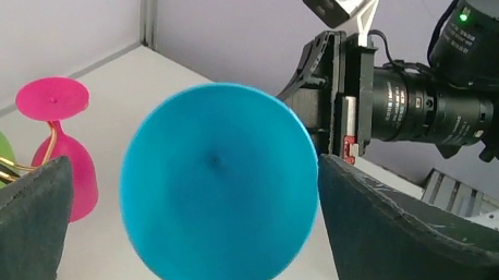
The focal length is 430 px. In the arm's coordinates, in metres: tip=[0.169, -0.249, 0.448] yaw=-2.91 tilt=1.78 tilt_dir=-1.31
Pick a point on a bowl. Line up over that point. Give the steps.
Bowl: at (219, 189)
Going straight down, the gripper lands at: (184, 244)
Offset right in the picture ≈ 0.014 m
Offset up in the picture ≈ 0.024 m
Picture right, in the arm's axes = (cos(yaw), sin(yaw)) = (cos(-2.91), sin(-2.91)) = (-0.973, -0.230)
Picture up, in the arm's axes = (-sin(yaw), cos(yaw)) = (0.230, -0.973)
Move = offset right × picture right + offset up × picture up = 0.014 × (-0.973, -0.230) + 0.024 × (0.230, -0.973) = (-0.008, -0.027) m
Goal = tip + move = (0.169, -0.249) + (-0.008, -0.027) = (0.161, -0.276) m
Distance to move = √((-0.008)² + (-0.027)²) = 0.028 m
Lined up already (within 0.02 m)? 0.028 ≥ 0.02, so no
